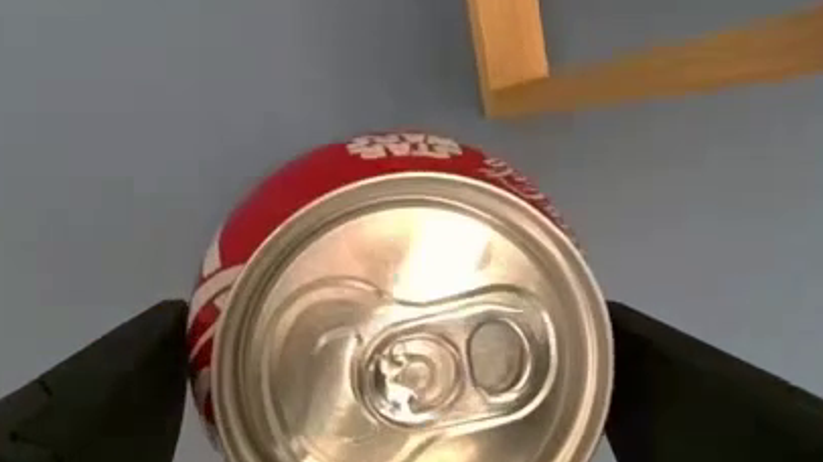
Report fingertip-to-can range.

24 millimeters.

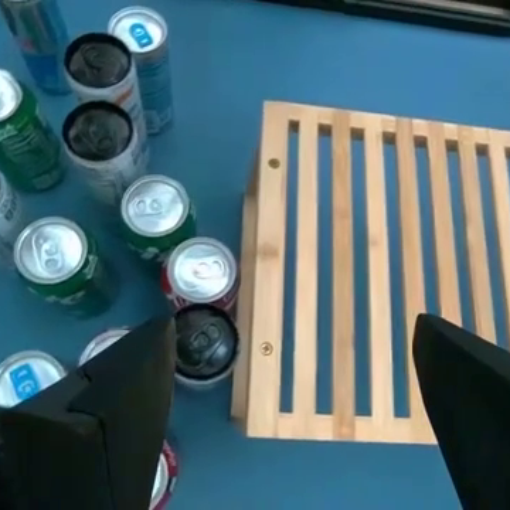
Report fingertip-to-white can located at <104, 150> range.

294 millimeters.

